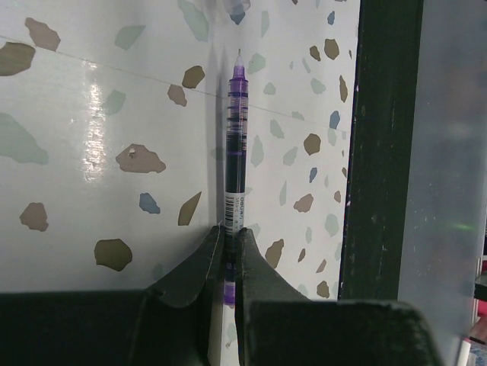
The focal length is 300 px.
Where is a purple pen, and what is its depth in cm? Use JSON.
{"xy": [237, 102], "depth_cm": 13.4}
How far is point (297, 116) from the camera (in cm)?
19.0
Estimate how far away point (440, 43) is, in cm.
34.9
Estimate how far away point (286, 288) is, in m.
0.077
